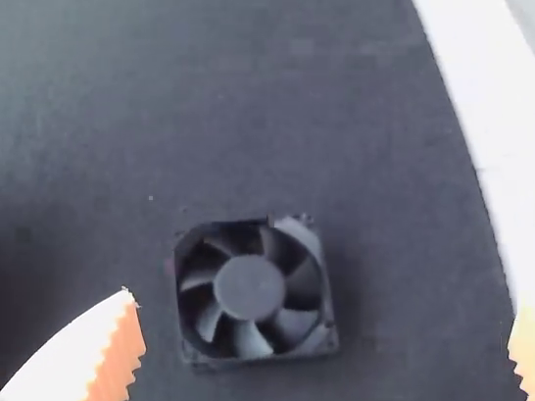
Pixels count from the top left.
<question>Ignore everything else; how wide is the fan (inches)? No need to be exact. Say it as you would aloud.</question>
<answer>Four inches</answer>
